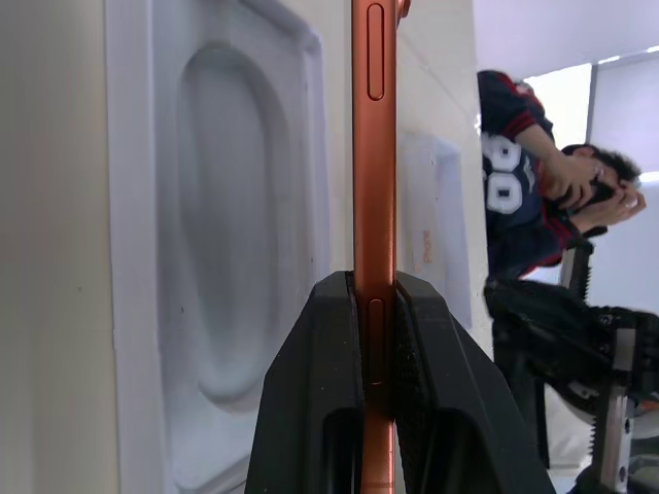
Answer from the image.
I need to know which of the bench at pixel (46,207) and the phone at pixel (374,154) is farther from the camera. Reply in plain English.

Checking the bench at pixel (46,207) against the phone at pixel (374,154), the farther from the camera turns out to be the bench.

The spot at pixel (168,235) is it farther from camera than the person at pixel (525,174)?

No

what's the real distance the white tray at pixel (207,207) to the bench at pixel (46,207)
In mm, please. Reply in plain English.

Straight-line distance, the white tray at pixel (207,207) to the bench at pixel (46,207): 52 millimeters.

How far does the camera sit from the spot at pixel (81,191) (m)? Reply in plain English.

Looking through the camera, the spot at pixel (81,191) is about 0.110 meters away.

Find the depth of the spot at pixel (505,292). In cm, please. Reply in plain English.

The z-distance from the camera to the spot at pixel (505,292) is 16.3 centimeters.

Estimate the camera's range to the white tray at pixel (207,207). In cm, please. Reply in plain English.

The distance between the lens and the white tray at pixel (207,207) is 14.6 centimeters.

